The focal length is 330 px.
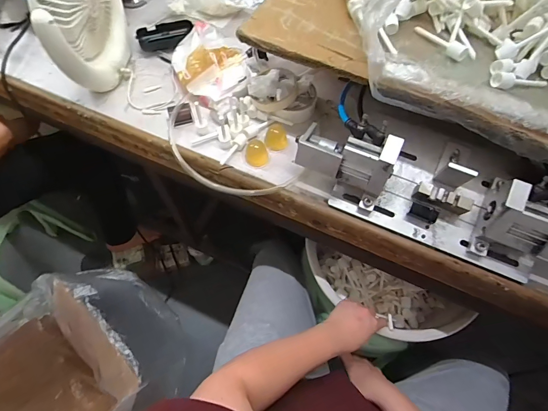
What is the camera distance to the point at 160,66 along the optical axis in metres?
0.639

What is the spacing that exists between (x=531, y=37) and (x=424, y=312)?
0.508 metres

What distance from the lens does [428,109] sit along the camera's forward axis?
415 millimetres

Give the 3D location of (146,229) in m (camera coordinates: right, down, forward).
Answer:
(-0.412, 0.076, 1.085)

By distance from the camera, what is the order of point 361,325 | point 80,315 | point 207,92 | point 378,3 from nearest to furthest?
point 378,3
point 361,325
point 207,92
point 80,315

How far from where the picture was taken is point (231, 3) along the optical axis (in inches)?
25.41

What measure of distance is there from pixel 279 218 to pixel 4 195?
72.9cm

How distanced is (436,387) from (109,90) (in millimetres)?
745

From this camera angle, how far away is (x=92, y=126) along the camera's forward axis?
1.916 feet

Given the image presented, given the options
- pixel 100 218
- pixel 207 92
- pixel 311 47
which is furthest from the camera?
pixel 100 218

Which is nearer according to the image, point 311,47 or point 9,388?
point 311,47

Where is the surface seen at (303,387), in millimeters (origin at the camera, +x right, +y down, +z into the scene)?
(38, 231, 420)

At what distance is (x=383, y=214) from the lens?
1.542ft

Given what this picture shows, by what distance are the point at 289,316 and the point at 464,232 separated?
31.8cm

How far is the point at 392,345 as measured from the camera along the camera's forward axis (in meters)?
0.675

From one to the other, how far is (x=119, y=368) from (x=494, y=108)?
76.0 cm

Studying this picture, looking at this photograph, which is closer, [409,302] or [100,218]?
[409,302]

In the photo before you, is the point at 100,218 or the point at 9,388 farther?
the point at 100,218

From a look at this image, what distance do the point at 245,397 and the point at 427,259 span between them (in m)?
0.299

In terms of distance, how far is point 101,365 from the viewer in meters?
0.714

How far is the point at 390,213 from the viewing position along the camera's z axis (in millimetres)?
470

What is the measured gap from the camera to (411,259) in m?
0.478

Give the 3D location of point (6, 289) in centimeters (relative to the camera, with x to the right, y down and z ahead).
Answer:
(-67.3, 21.3, 85.1)
